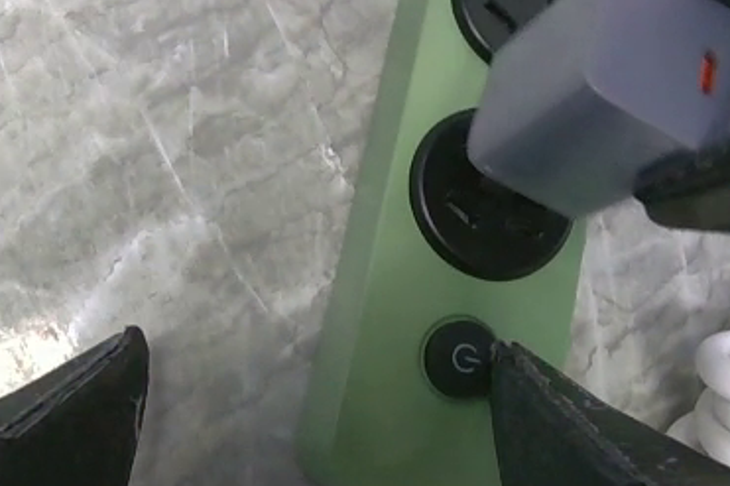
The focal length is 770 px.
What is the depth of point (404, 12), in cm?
18.4
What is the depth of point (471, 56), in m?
0.16
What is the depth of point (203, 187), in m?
0.17
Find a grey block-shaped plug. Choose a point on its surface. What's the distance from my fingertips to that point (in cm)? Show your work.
Where the fingertips would meet: pixel (316, 356), depth ≈ 14.9 cm
Grey block-shaped plug: pixel (622, 77), depth ≈ 10.9 cm
Ahead = object depth - fingertip depth = 10.9 - 14.9 = -4.0 cm
Right of the fingertips ≈ 4.5 cm
Down from the fingertips ≈ -4.4 cm
Straight-line distance = sqrt(ahead^2 + right^2 + down^2) = sqrt((-4.0)^2 + 4.5^2 + (-4.4)^2) = 7.5 cm
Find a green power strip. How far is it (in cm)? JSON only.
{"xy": [382, 437], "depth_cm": 14.6}
